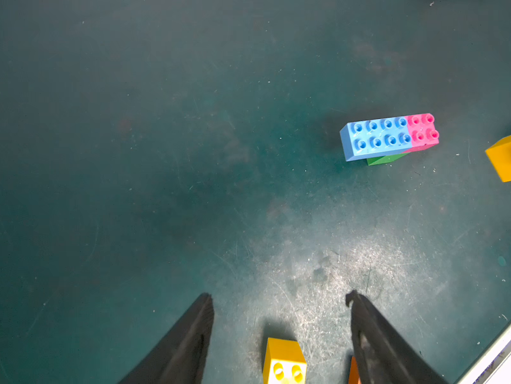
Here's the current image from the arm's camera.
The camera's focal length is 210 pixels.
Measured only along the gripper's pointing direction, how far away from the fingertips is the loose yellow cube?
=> 3.6 cm
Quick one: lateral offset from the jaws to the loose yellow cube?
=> 0.3 cm right
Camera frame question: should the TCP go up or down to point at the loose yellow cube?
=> Down
